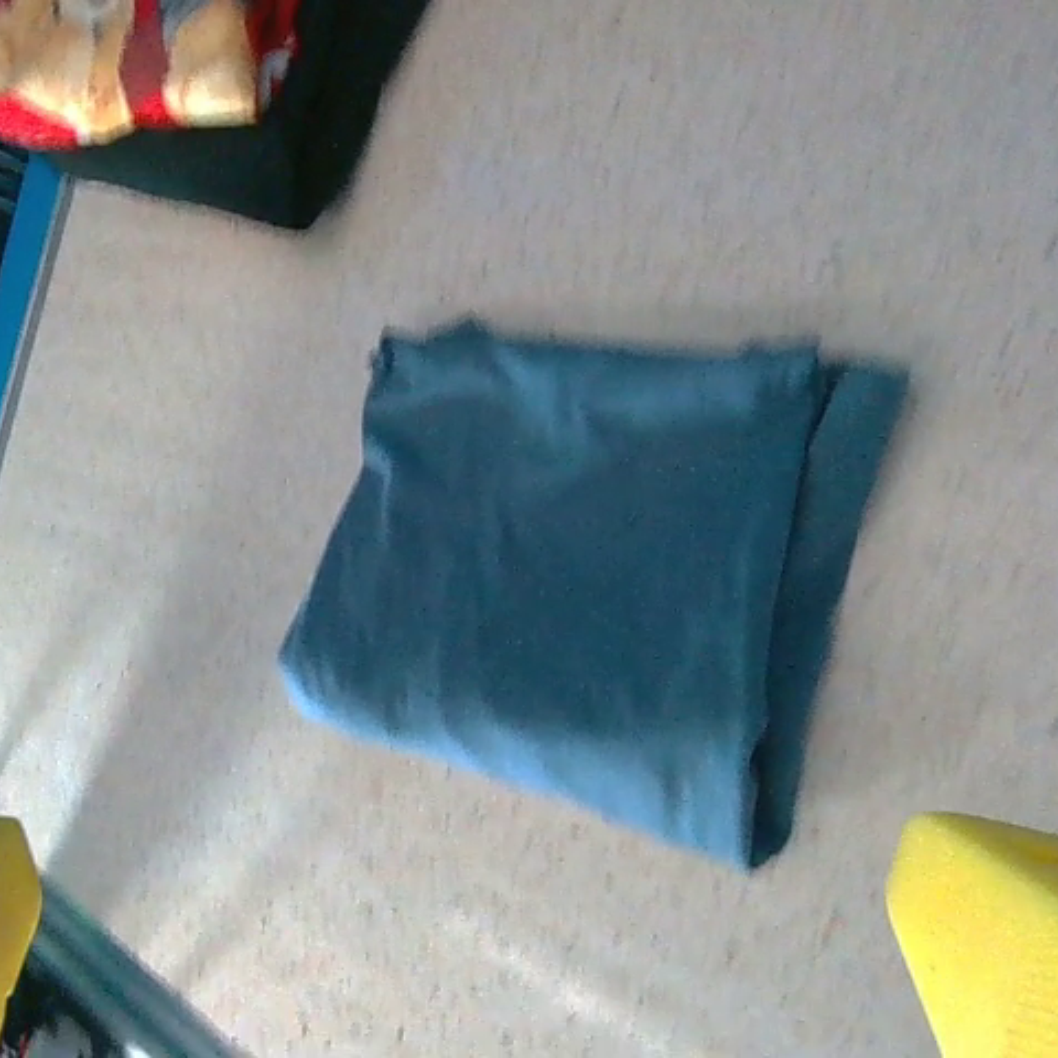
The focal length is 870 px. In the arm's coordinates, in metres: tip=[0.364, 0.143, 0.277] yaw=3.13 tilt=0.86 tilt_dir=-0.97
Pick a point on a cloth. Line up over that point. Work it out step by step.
Cloth: pixel (578, 585)
Going straight down, the gripper lands at: (867, 760)
Gap right in the picture ≈ -0.093 m
Gap up in the picture ≈ 0.067 m
Picture right, in the arm's axes = (cos(yaw), sin(yaw)) = (cos(3.13), sin(3.13)) = (-1.000, 0.012)
Picture up, in the arm's axes = (-sin(yaw), cos(yaw)) = (-0.012, -1.000)
Move = gap right · picture right + gap up · picture up = -0.093 · (-1.000, 0.012) + 0.067 · (-0.012, -1.000) = (0.092, -0.068) m
New position = tip + move = (0.364, 0.143) + (0.092, -0.068) = (0.456, 0.075) m
Length of the move = √(0.092² + (-0.068)²) = 0.114 m
Lined up already (within 0.02 m)? 0.114 ≥ 0.02, so no
